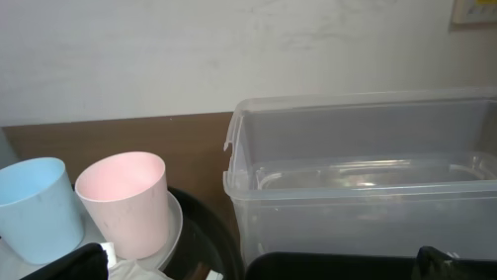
how far ahead of the gripper tips is the plate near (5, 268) along its axis Answer: The plate is 6.0 inches ahead.
Quick one: fingertip distance to the blue cup? Answer: 10.0 inches in a straight line.
wrist cam says up or down from the gripper axis for the plate? Answer: Down, in the camera frame.
Quick one: lateral offset from the jaws to the plate? Answer: Best guess: 9.6 inches left.
